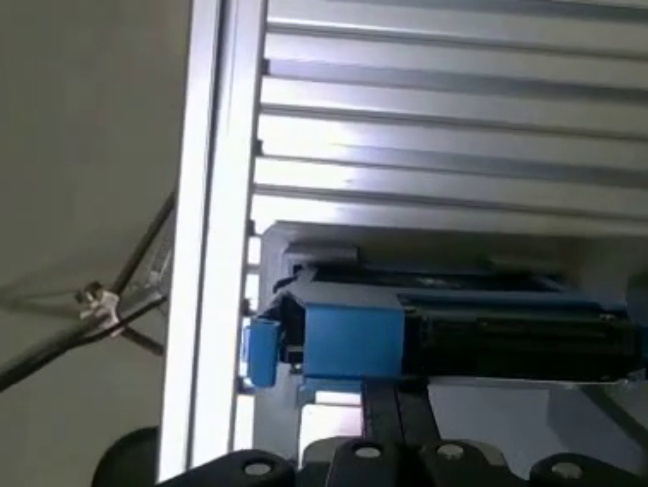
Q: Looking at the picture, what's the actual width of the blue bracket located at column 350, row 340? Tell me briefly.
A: The true width of the blue bracket located at column 350, row 340 is 26 millimeters.
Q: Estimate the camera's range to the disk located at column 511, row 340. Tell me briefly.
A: Along the camera's viewing axis, the disk located at column 511, row 340 is 180 millimeters out.
